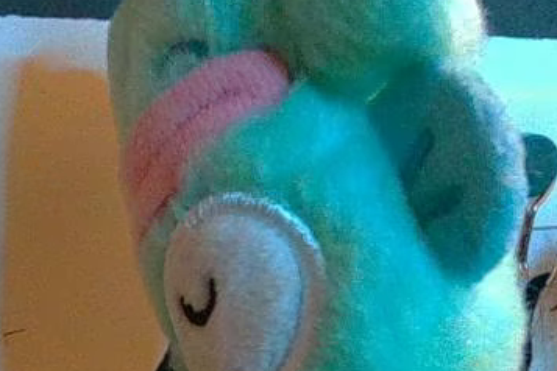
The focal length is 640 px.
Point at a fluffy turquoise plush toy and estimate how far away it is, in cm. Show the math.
Location: (322, 226)
Edges: (140, 263), (524, 177)
Size in pixels = sqrt((524 - 140)^2 + (263 - 177)^2) = 394 px
Physical size: about 3.8 cm
Distance = focal length * physical size / size in pixels = 640 * 3.8 / 394 = 6.2 cm
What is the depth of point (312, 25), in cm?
6.3
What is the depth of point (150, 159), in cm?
6.8
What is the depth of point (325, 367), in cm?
5.7
